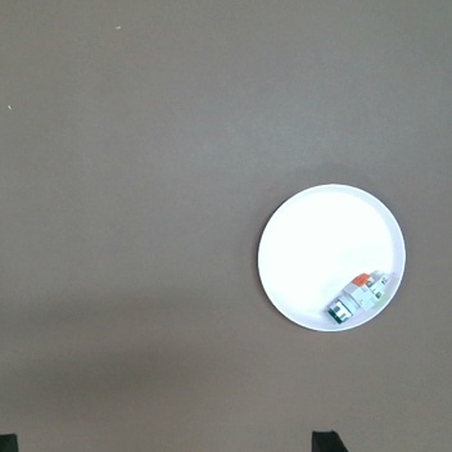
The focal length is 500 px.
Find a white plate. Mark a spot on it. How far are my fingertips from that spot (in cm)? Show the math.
Where the fingertips would meet: pixel (165, 442), depth ≈ 16.4 cm
White plate: pixel (333, 233), depth ≈ 62.9 cm
Forward = object depth - fingertip depth = 62.9 - 16.4 = 46.5 cm
Right of the fingertips ≈ 18.2 cm
Down from the fingertips ≈ -9.6 cm
Straight-line distance = √(forward² + right² + down²) = √(46.5² + 18.2² + (-9.6)²) = 50.8 cm
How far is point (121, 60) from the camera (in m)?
0.61
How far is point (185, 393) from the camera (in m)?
0.66
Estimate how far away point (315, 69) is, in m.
0.61
